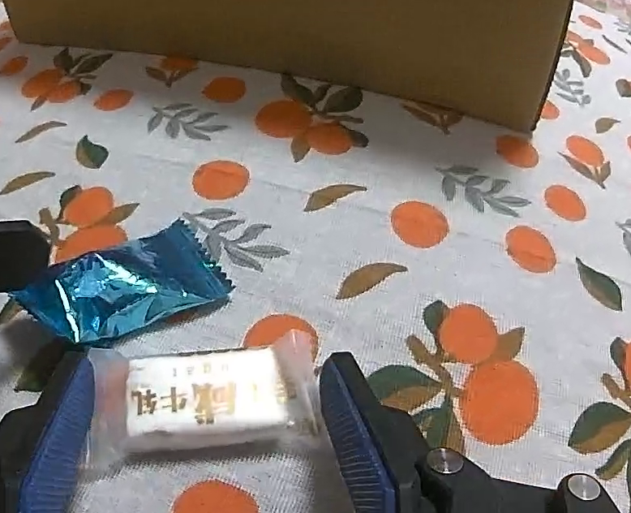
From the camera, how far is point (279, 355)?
About 12.5 centimetres from the camera.
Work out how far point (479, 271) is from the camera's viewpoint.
It's roughly 15.9 centimetres from the lens.
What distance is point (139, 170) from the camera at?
Estimated at 18.3 centimetres.
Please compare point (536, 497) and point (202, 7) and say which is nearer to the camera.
Point (536, 497) is nearer the lens.
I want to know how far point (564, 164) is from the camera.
I'd estimate 19.7 centimetres.
